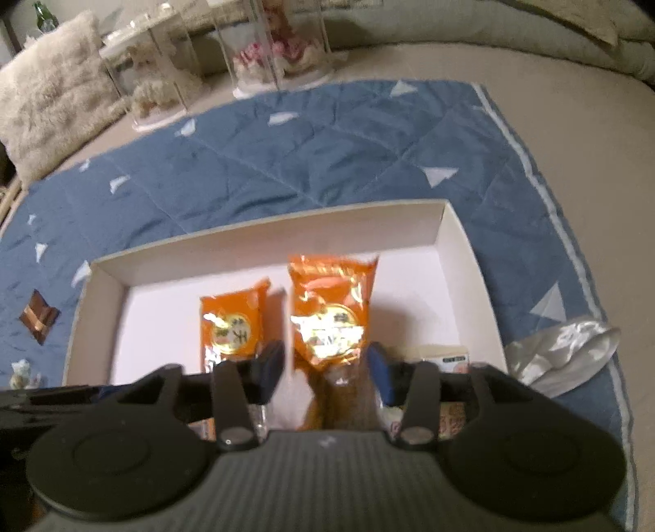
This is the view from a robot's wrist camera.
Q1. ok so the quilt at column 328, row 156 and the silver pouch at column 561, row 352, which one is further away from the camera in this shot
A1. the quilt

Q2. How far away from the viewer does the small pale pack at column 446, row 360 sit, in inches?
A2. 7.3 inches

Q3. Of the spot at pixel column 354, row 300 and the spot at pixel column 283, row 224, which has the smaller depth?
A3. the spot at pixel column 354, row 300

